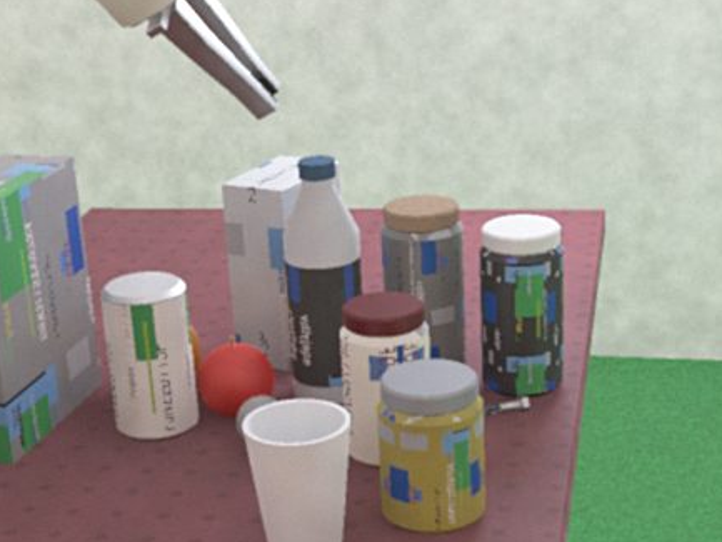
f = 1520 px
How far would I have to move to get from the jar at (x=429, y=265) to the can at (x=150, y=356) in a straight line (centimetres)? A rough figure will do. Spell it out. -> Twenty-four centimetres
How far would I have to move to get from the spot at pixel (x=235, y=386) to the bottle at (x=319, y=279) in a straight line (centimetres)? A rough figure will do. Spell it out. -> Eleven centimetres
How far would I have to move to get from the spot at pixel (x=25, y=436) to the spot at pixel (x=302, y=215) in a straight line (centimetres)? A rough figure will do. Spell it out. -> Twenty-eight centimetres
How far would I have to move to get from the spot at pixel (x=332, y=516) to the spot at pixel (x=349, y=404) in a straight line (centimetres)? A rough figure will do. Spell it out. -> Fourteen centimetres
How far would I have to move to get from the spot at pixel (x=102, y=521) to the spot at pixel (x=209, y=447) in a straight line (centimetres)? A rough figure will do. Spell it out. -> Thirteen centimetres
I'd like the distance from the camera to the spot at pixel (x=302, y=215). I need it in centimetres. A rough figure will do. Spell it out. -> One hundred twenty-one centimetres
